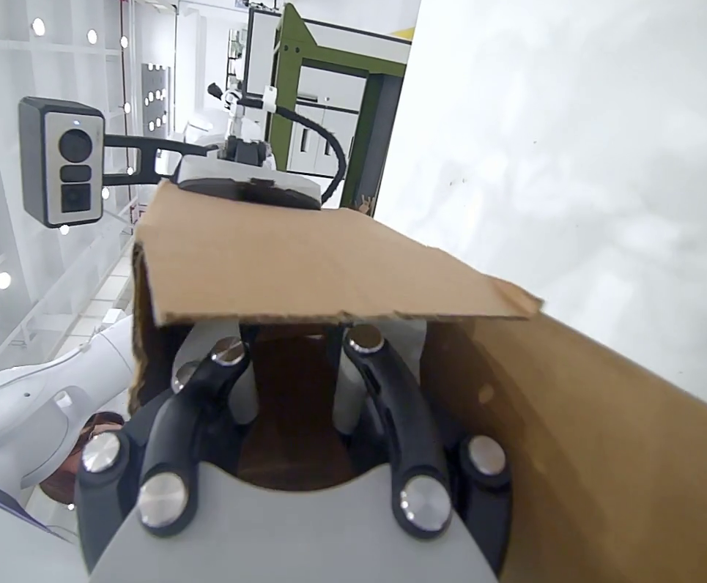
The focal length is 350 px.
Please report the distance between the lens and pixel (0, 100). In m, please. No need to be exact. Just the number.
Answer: 3.3
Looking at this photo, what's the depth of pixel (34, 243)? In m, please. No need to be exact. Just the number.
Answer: 4.3
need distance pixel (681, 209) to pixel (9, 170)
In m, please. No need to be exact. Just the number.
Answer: 5.9
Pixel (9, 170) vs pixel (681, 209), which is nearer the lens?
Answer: pixel (681, 209)
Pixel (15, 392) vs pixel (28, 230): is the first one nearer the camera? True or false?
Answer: true
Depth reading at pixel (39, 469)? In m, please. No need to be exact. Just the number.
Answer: 0.4
